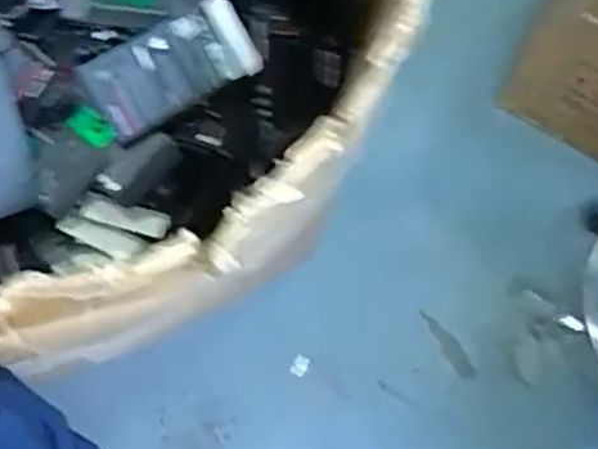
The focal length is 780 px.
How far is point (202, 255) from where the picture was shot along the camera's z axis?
0.36 m

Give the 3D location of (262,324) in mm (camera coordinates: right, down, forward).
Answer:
(-52, 128, 1016)

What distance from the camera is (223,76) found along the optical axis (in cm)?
70.5

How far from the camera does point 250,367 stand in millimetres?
985

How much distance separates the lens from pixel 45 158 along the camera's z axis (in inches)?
26.69

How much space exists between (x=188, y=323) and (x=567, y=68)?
586 millimetres

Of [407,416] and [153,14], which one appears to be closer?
[153,14]

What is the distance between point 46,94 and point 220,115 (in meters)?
0.17

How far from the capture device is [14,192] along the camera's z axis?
656mm

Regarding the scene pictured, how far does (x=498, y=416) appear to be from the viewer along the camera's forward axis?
1074 mm

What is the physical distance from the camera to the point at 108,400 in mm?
960

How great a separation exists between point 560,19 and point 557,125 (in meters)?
0.16

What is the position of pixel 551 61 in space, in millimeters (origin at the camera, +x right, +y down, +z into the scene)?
(313, -213, 1083)

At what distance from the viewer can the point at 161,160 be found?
698 mm

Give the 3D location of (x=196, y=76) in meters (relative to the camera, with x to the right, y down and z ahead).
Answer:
(-0.096, -0.135, 0.697)

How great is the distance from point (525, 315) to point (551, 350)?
5.6 centimetres

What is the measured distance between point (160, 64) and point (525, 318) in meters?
0.60

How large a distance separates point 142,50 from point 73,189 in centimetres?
14.1

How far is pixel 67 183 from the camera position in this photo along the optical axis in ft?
2.24
